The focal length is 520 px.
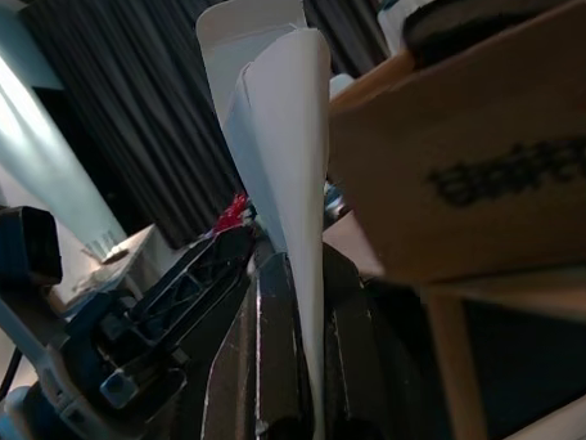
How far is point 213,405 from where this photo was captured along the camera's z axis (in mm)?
67

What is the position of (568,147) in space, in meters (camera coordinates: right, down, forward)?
(0.163, -0.044, 0.319)

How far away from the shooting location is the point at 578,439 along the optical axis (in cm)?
89.5

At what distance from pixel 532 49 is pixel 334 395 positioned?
293 mm

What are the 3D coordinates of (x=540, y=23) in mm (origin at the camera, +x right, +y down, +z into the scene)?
(138, -109, 294)

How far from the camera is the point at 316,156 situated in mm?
83

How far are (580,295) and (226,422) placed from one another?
1.063 ft

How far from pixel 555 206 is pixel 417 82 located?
0.117m

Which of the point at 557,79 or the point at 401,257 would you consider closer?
the point at 557,79

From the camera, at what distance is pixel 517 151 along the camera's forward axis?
336mm

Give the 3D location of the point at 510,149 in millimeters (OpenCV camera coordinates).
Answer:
(137, -45, 337)

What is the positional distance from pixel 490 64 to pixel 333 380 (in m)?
0.294

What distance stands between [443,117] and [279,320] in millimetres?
300

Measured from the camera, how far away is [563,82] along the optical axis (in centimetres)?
30.2

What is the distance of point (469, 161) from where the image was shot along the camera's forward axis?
1.164 ft

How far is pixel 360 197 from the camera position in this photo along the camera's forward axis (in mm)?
413

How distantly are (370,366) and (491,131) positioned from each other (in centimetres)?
30.1

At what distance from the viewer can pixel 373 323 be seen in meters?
0.075

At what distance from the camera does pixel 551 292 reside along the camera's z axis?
0.348 meters

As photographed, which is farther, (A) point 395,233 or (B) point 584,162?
(A) point 395,233
